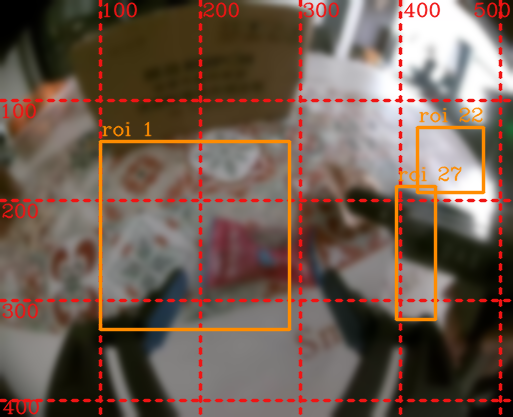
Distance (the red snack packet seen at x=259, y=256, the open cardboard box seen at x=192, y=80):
17.0 cm.
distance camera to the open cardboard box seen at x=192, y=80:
14.8 cm.
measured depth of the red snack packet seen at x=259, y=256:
12.4 cm.
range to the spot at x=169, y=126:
18.8 cm.
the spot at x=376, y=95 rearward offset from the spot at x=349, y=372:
23.1 cm.
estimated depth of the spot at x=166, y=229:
15.4 cm.
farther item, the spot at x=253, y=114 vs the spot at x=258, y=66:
The spot at x=253, y=114.
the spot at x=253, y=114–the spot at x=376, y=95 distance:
36.7 cm.
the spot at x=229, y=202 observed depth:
17.1 cm.
